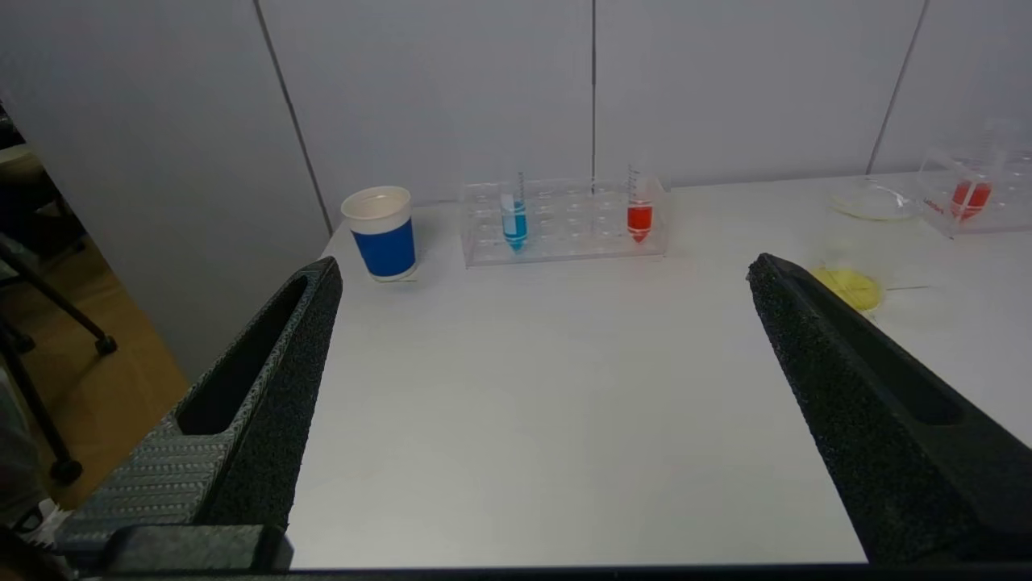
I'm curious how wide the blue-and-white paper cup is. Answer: 2.6 in.
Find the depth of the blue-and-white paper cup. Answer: 22.6 in.
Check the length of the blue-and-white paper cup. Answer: 4.5 in.
